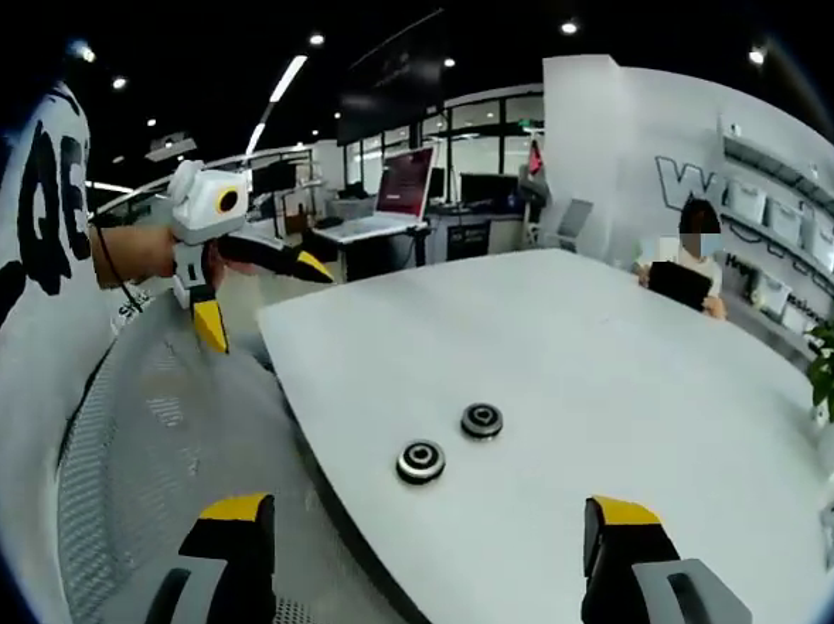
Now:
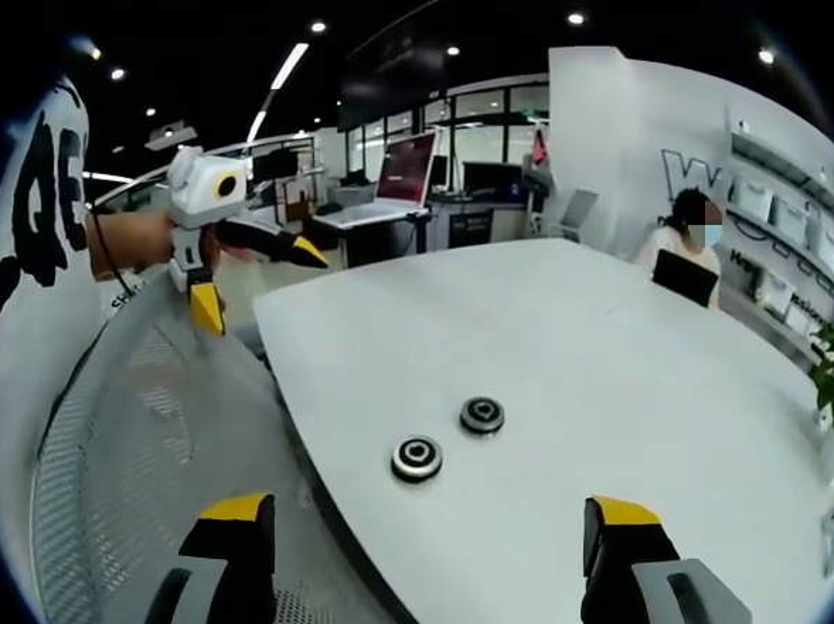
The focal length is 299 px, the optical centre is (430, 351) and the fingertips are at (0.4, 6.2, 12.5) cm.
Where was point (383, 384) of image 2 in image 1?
[385, 392]
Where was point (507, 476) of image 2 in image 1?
[507, 476]
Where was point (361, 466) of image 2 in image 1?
[367, 470]
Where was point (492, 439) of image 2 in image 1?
[491, 442]
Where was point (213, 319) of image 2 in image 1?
[216, 337]
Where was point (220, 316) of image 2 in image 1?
[223, 335]
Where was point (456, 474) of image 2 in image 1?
[458, 477]
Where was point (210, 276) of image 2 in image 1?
[213, 293]
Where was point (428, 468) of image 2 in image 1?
[431, 470]
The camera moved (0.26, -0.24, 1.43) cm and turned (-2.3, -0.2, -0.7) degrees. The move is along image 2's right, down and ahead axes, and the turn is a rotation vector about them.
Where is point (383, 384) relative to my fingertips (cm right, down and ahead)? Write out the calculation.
Match in image 1: (385, 392)
Lens distortion: small
With the camera's turn undone = (385, 392) rotated by (2.3, 0.2, 0.7) degrees = (386, 379)
Shift in y = 379 − 384 = -5 px, too small to triangulate
Estimated depth ≈ 34.4 cm
Right of the camera = (x − centre x) × depth ÷ focal length = (383 − 430) × 34.4 ÷ 299 = -5.4 cm
Down from the camera = (y − centre y) × depth ÷ focal length = (384 − 351) × 34.4 ÷ 299 = 3.8 cm
From the fingertips = (right, down, depth) − fingertips = (-5.4, 3.8, 34.4) − (0.4, 6.2, 12.5) = (-5.8, -2.4, 21.9) cm
Is that point where the fingertips would close? no
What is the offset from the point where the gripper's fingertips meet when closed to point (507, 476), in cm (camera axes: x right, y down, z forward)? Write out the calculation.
Match in image 1: (507, 476)
Lens distortion: too large to triangulate
Estimated depth ≈ 24.4 cm
Right of the camera ≈ 6.9 cm
Down from the camera ≈ 11.2 cm
From the fingertips = (right, down, depth) − fingertips = (6.9, 11.2, 24.4) − (0.4, 6.2, 12.5) = (6.5, 5.0, 11.9) cm
Is that point where the fingertips would close? no
